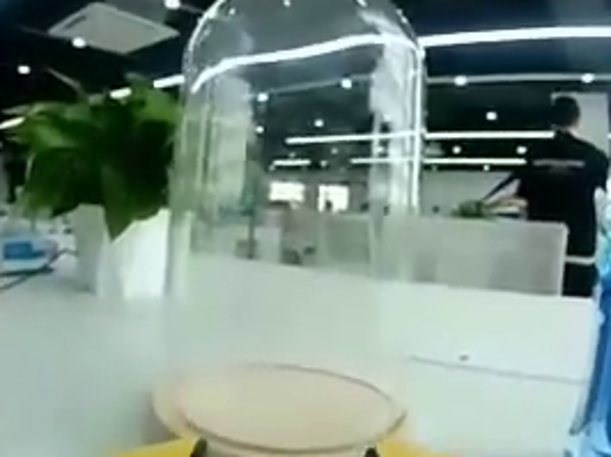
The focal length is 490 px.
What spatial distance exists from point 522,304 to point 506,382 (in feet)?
1.754

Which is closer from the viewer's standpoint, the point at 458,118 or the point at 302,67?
the point at 302,67

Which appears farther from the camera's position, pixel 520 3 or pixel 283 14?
pixel 520 3

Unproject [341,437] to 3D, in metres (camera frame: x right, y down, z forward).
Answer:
(0.020, 0.113, 0.245)

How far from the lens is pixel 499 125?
4.810 m

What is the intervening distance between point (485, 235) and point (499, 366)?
719 millimetres

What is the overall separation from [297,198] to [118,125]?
0.414 meters

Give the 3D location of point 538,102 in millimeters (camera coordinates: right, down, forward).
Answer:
(2553, -1352, 4748)

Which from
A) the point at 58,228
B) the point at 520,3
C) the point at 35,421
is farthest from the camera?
the point at 520,3

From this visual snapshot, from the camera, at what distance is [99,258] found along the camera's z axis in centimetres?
64.8

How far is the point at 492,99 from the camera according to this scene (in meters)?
4.843

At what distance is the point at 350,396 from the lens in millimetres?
311

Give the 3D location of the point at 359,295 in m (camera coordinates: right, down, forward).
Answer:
(0.029, 0.036, 0.259)

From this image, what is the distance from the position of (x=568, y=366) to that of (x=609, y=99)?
17.807ft

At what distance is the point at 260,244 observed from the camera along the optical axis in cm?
25.8

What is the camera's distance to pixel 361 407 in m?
0.290

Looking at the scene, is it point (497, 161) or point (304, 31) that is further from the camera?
point (497, 161)

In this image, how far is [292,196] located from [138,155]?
39.7cm

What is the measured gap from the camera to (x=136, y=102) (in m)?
0.591

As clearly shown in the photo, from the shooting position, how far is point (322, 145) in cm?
25.2

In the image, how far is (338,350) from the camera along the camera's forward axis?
0.852 ft

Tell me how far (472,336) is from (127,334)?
0.406 meters

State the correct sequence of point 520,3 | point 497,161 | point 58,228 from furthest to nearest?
point 497,161 > point 520,3 > point 58,228
